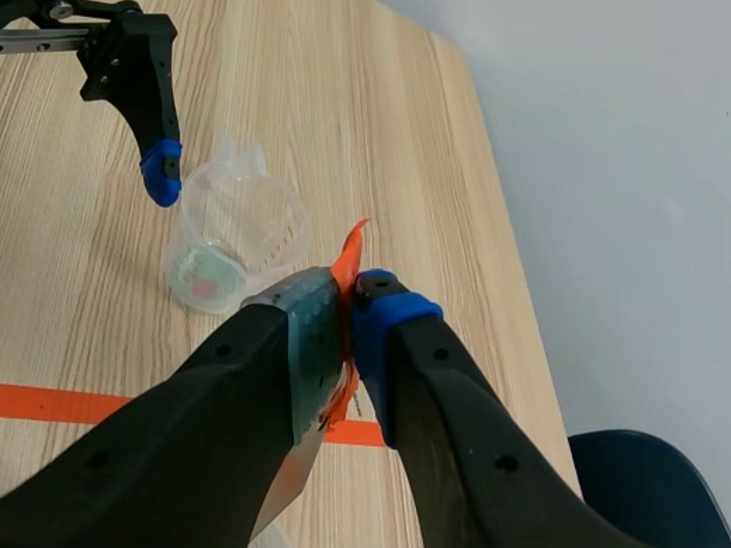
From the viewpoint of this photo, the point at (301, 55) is 65.9 cm away.
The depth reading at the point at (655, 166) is 86.8 cm.
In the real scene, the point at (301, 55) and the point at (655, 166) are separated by 59.4 cm, point to point.
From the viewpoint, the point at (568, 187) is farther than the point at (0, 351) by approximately 61.0 cm.
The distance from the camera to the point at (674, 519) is 51.2 cm.
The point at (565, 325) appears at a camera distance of 112.6 cm.
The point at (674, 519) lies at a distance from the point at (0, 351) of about 58.1 cm.
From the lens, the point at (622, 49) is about 79.4 cm away.
